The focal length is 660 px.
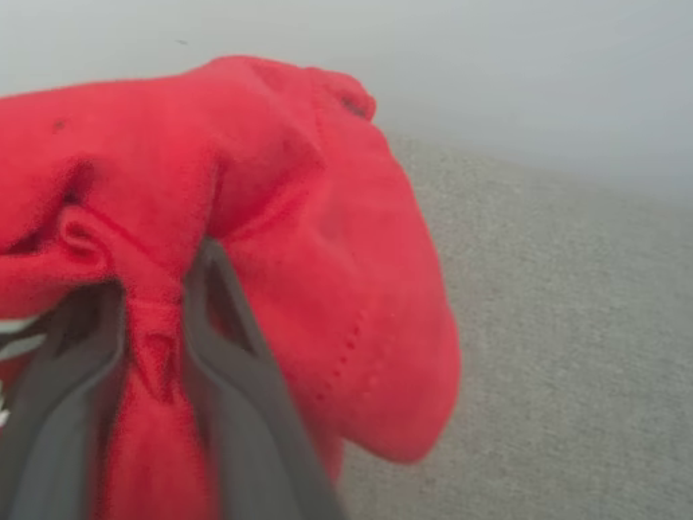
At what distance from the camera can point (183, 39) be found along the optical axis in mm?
546

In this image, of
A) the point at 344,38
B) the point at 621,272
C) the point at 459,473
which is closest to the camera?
the point at 459,473

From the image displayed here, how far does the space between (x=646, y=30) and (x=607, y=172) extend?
11.3 centimetres

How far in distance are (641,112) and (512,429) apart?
33.0 cm

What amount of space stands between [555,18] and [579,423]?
309 millimetres

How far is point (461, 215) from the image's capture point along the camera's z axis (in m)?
0.362

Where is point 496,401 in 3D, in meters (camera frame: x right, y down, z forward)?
(0.055, 0.054, 0.281)

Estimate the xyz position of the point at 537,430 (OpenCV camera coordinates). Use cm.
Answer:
(6.8, 6.3, 27.5)

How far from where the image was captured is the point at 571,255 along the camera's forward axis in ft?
1.160

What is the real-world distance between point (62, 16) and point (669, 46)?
47.7 centimetres

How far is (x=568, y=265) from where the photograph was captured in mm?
348

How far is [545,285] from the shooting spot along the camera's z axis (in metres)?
0.334

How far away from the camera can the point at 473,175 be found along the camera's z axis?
1.289 feet

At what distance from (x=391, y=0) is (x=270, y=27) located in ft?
0.320

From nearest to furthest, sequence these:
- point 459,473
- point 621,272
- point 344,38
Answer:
1. point 459,473
2. point 621,272
3. point 344,38

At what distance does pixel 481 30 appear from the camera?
498 millimetres

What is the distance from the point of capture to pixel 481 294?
1.050 ft

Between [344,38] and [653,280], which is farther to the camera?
[344,38]

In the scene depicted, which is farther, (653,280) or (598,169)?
(598,169)

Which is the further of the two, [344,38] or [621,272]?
[344,38]

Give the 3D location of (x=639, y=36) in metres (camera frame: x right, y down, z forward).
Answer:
(0.190, -0.149, 0.483)

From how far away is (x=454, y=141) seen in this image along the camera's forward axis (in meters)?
0.564

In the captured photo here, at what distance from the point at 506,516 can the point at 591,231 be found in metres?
0.175
